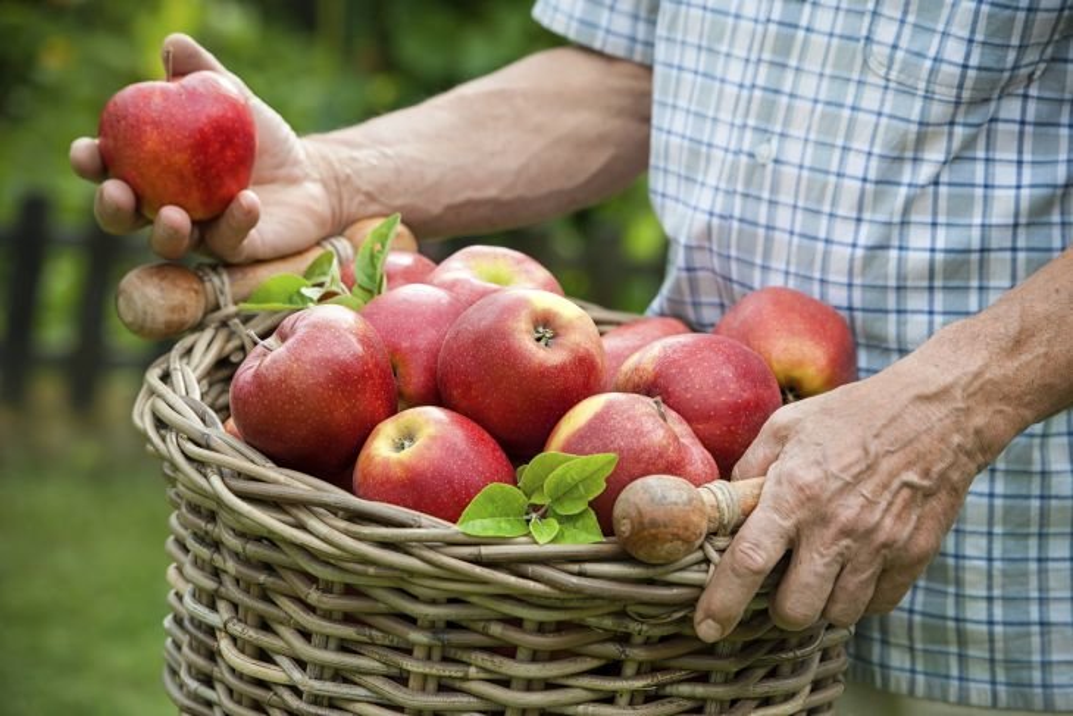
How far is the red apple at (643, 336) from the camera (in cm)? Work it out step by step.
Edge pixels: (605, 390), (686, 324)
True span ≈ 5.1 cm
Span in the image = sqrt((686 - 605)^2 + (390 - 324)^2) = 104 px
Focal length ≈ 3770 px
Depth = focal length * true span / span in the image = 3770 * 5.1 / 104 = 184.9 cm
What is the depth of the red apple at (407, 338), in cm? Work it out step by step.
Edge pixels: (413, 283), (413, 406)
True span ≈ 5.8 cm
Span in the image = 406 - 283 = 123 px
Depth = focal length * true span / span in the image = 3770 * 5.8 / 123 = 177.8 cm
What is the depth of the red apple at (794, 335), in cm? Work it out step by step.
Edge pixels: (746, 293), (849, 382)
True span ≈ 6.6 cm
Span in the image = sqrt((849 - 746)^2 + (382 - 293)^2) = 136 px
Depth = focal length * true span / span in the image = 3770 * 6.6 / 136 = 183.0 cm
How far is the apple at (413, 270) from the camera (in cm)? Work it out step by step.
Edge pixels: (384, 267), (436, 267)
True span ≈ 2.6 cm
Span in the image = 436 - 384 = 52 px
Depth = focal length * true span / span in the image = 3770 * 2.6 / 52 = 188.5 cm
